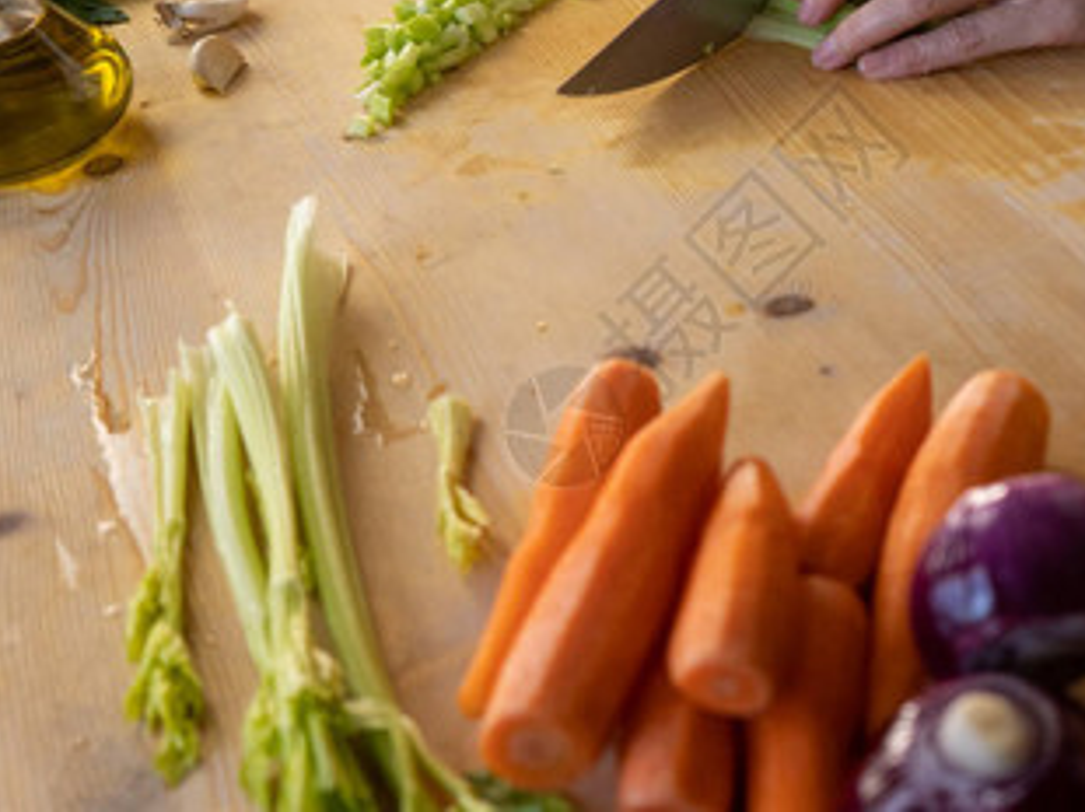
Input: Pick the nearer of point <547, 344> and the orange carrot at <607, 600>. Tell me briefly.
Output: Pretty sure it's the orange carrot at <607, 600>.
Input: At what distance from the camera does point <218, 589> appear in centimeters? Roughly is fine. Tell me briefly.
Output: 74 centimeters.
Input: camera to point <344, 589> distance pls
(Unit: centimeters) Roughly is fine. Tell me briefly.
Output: The camera is 72 centimeters from point <344, 589>.
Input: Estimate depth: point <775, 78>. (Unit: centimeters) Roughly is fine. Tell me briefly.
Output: Approximately 97 centimeters.
